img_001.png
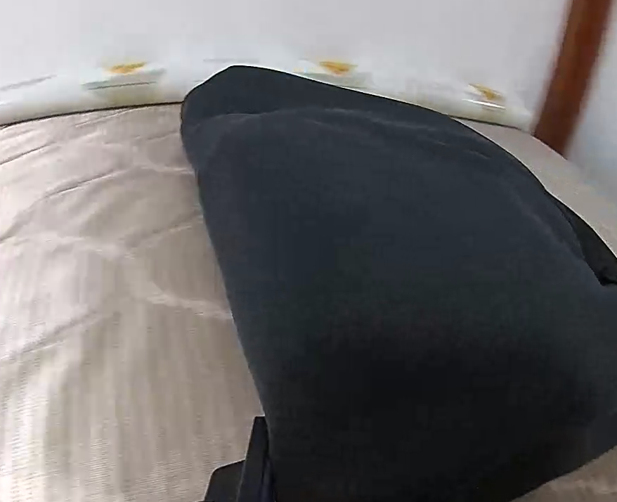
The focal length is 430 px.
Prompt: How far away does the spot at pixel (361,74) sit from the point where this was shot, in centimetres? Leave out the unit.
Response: 50

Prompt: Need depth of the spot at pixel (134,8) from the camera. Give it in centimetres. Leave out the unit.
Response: 39

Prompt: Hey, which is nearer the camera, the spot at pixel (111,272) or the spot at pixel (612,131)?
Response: spot at pixel (111,272)

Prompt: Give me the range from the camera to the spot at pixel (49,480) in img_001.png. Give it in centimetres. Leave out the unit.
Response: 14

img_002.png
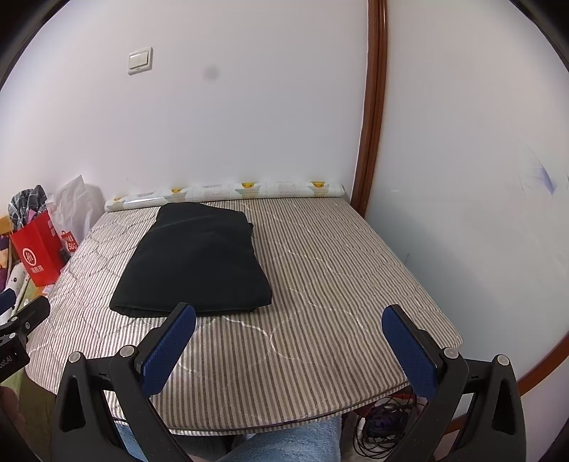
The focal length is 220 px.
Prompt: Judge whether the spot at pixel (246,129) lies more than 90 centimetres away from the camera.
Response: No.

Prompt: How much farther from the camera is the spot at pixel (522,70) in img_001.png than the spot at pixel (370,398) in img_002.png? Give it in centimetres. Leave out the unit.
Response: 36

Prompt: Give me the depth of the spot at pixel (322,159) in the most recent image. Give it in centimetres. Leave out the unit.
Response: 78

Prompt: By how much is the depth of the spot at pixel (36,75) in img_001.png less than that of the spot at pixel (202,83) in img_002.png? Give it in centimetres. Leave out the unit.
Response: 14

